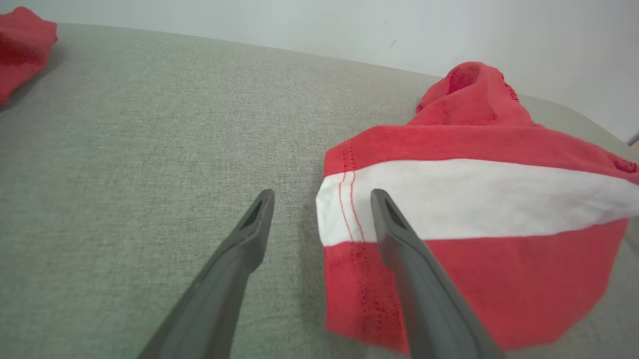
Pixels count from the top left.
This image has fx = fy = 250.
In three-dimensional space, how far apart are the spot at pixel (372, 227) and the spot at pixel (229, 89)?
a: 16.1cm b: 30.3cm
a
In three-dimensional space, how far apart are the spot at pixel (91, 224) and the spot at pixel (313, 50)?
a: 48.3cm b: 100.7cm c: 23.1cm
a
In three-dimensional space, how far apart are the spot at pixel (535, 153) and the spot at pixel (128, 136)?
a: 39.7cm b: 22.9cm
b
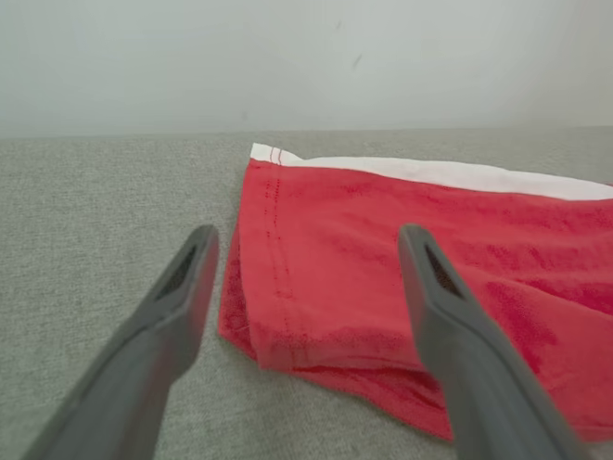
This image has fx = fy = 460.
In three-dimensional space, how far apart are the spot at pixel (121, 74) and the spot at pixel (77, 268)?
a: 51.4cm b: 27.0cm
b
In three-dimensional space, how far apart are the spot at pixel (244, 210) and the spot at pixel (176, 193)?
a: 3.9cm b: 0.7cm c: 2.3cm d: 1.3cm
a
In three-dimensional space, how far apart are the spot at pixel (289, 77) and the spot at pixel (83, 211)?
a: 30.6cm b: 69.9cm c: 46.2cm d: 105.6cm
a
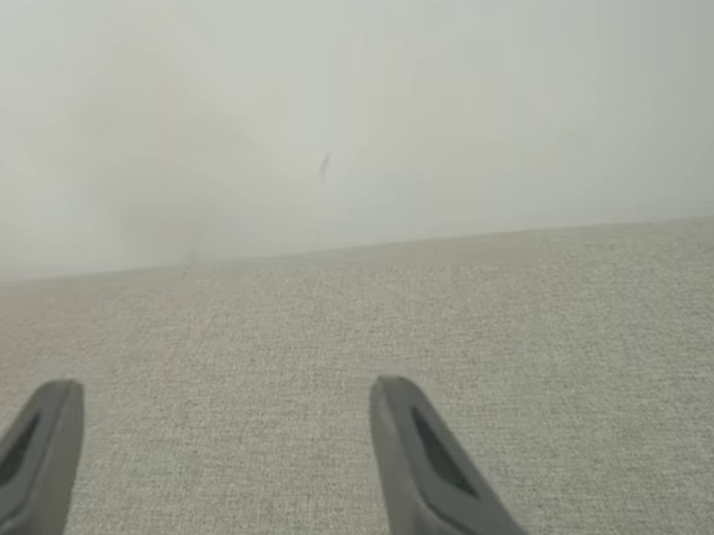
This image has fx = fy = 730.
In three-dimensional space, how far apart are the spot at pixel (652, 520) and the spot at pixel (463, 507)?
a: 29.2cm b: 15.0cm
b
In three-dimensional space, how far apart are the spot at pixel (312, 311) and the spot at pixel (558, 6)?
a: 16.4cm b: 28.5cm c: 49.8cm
b
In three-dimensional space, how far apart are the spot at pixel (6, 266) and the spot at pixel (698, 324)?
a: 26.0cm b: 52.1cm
b
